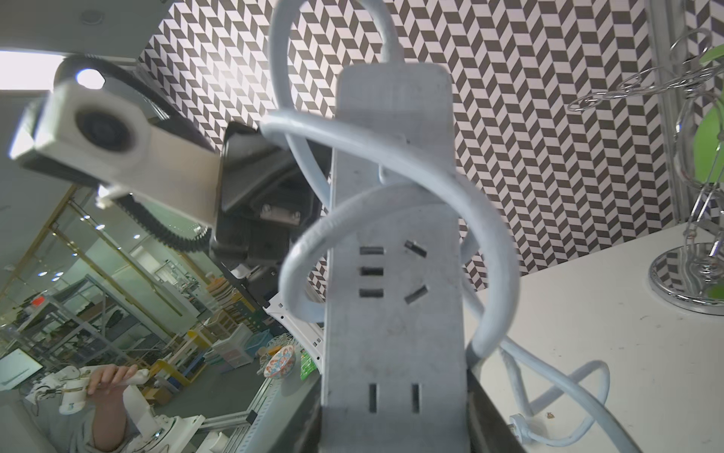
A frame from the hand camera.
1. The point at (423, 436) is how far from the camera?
7.7cm.
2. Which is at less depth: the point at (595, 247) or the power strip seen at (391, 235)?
The power strip seen at (391, 235).
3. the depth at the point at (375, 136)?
7.8cm.
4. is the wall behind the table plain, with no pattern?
No, it has a geometric pattern of black, white and grey shapes.
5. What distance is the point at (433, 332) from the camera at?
7.9cm.
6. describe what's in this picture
A wrist or gripper camera view of a pale power strip wrapped in its cord above a white table, with a metal wire stand to the right, a patterned wall behind, and a white and black robotic-looking device and a workshop area on the left.
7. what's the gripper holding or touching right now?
It looks to be holding a light grey power strip with its cord looped around it.
